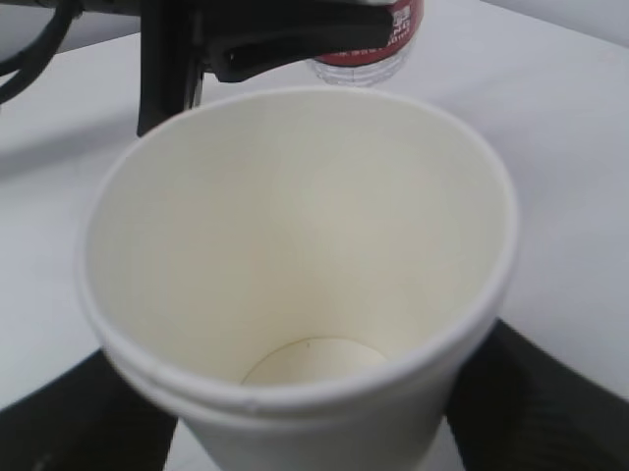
[request] Not the pixel distance, the real one: how far is the point at (43,421) from the point at (479,75) (inches)?
[reply] About 16.1in
[request] What's the depth of the point at (43,421) in this frame (inches)?
[reply] About 2.8in
[request] Give me the depth of the point at (2,230). Measure in inches.
[reply] About 12.6in
